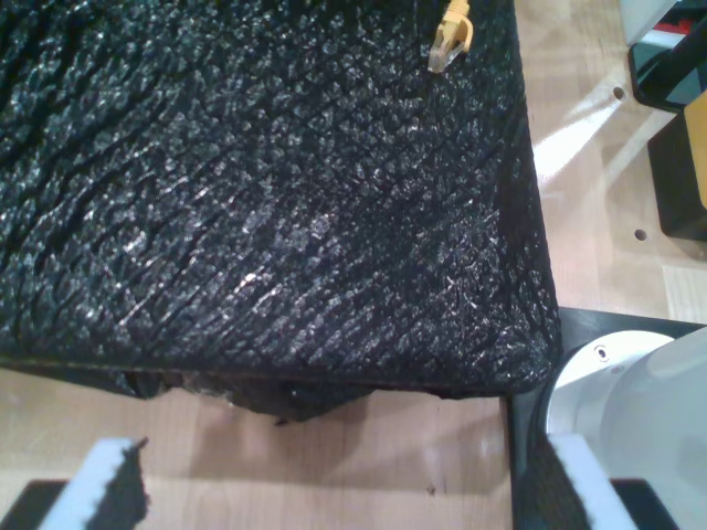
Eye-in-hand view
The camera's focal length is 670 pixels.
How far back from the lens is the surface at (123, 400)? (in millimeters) 304
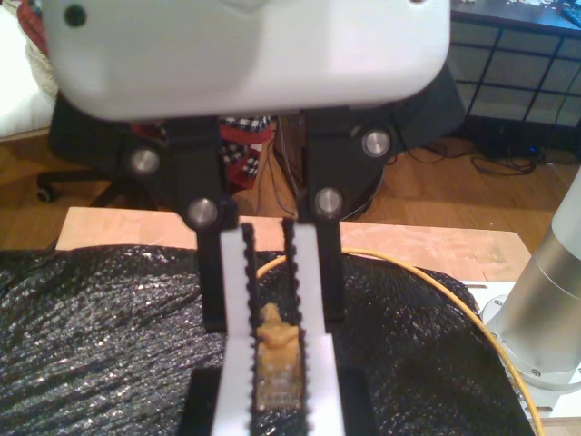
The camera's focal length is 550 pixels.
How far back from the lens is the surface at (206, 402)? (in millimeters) 114
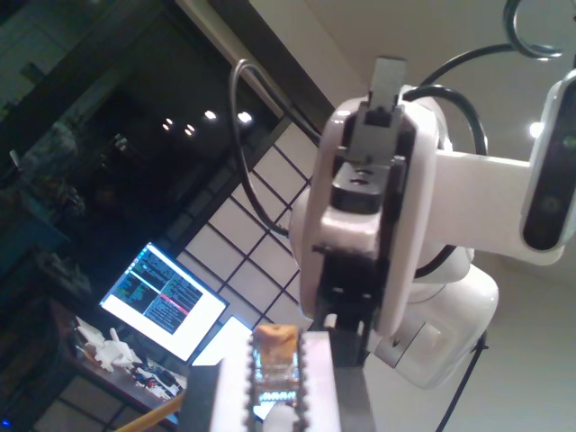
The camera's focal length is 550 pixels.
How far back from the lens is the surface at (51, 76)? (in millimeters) 2435
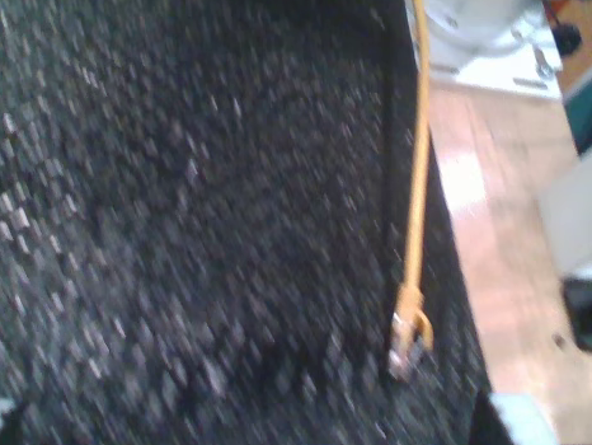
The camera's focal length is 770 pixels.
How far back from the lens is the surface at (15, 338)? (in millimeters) 265
